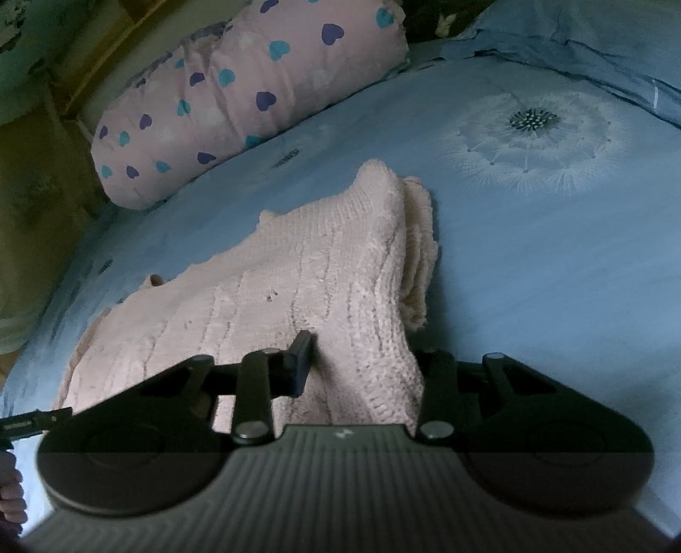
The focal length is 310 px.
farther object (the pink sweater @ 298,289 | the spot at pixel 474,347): pink sweater @ 298,289
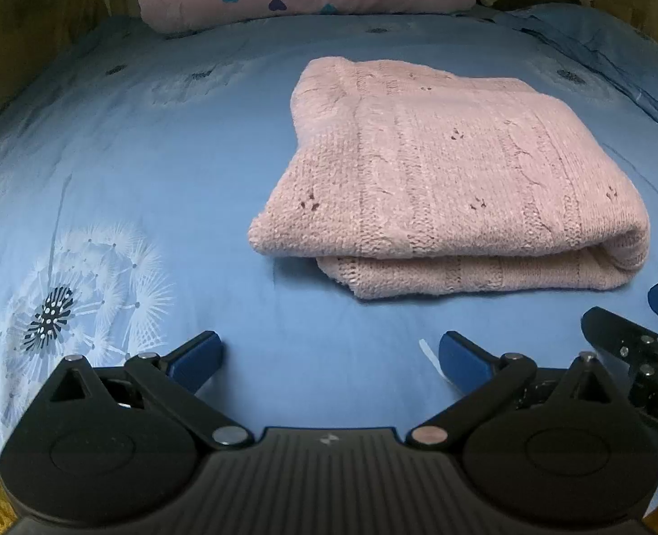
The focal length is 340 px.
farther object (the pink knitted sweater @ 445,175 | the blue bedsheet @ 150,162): blue bedsheet
